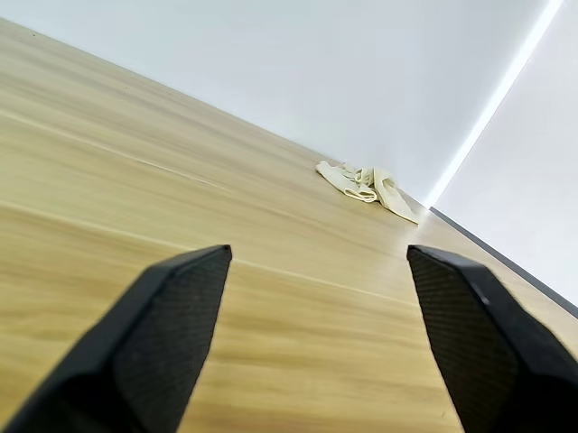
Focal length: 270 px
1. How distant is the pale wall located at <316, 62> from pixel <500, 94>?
about 21.0 inches
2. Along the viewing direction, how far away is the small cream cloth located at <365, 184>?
about 22.4 inches
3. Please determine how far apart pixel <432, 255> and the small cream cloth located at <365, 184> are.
about 20.0 inches
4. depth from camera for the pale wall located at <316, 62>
about 23.1 inches
